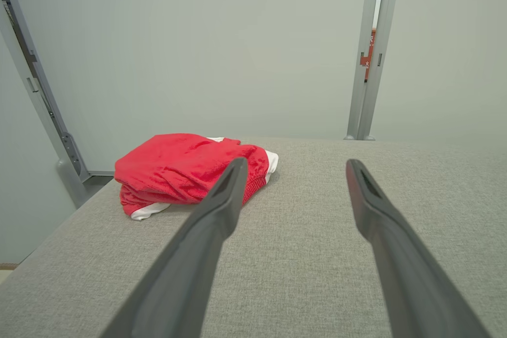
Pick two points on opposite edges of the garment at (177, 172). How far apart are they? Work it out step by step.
Real span ≈ 19.5 cm
Endpoints: (119, 182), (278, 156)
Span in the image = √((278 - 119)² + (182 - 156)²) = 161 px
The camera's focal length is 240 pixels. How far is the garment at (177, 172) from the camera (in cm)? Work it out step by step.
Depth = focal length · real span / span in the image = 240 · 19.5 / 161 = 29.1 cm
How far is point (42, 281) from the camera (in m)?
0.216
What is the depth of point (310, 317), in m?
0.192
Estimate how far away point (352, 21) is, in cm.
64.5
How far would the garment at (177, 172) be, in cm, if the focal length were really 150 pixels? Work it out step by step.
Depth = focal length · real span / span in the image = 150 · 19.5 / 161 = 18.2 cm
